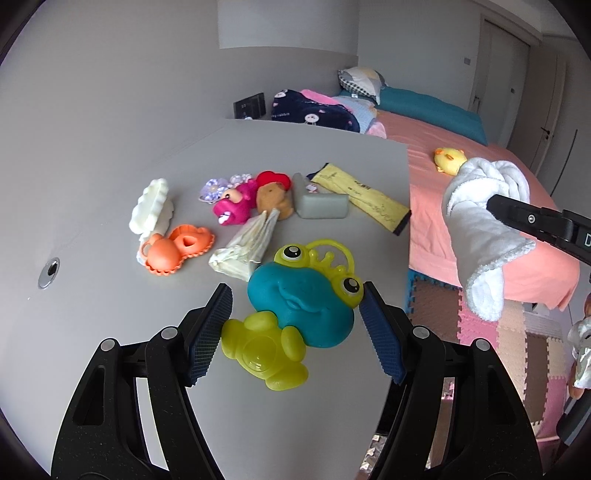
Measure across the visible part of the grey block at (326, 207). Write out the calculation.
True size ~ 7.0 cm
Opposite edges: (291, 191), (346, 217)
Size in the image = sqrt((346 - 291)**2 + (217 - 191)**2) = 61 px
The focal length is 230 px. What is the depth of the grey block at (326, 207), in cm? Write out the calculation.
Depth = focal length * true size / size in the image = 230 * 7.0 / 61 = 26.4 cm
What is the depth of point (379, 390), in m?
0.136
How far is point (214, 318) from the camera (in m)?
0.089
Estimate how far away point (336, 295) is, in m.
0.100
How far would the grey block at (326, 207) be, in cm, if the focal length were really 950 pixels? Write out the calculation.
Depth = focal length * true size / size in the image = 950 * 7.0 / 61 = 109.0 cm
